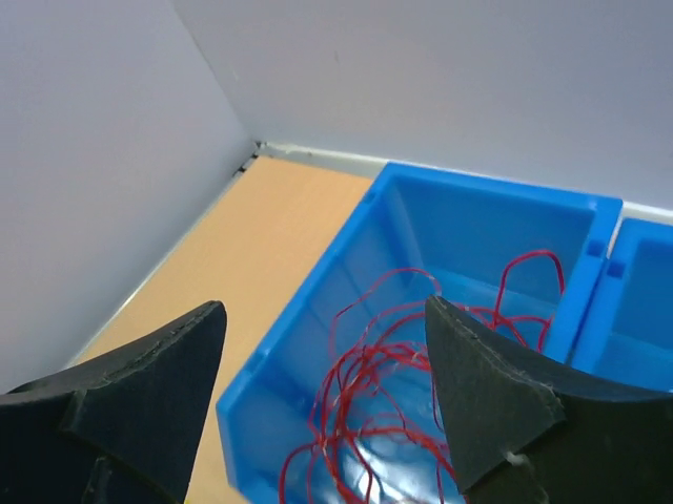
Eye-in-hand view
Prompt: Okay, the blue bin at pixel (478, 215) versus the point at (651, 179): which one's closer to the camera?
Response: Of the blue bin at pixel (478, 215) and the point at (651, 179), the shallower in depth is the blue bin at pixel (478, 215).

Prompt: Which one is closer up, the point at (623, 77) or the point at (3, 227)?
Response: Between the point at (623, 77) and the point at (3, 227), the one that comes first in depth is the point at (623, 77).

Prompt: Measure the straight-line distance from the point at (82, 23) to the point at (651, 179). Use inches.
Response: From the point at (82, 23) to the point at (651, 179) it is 21.9 in.

